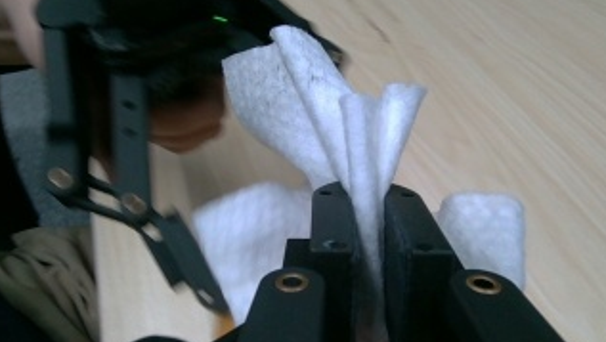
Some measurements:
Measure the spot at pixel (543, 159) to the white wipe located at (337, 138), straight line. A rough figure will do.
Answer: 23 cm.
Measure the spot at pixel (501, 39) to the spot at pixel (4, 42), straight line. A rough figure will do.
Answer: 38 cm.
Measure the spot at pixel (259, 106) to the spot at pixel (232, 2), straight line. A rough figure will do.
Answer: 6 cm.
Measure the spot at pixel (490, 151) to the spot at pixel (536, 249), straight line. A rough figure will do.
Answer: 8 cm.
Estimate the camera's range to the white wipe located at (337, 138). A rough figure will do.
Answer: 12 cm.
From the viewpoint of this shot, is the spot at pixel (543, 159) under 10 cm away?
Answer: Nope.
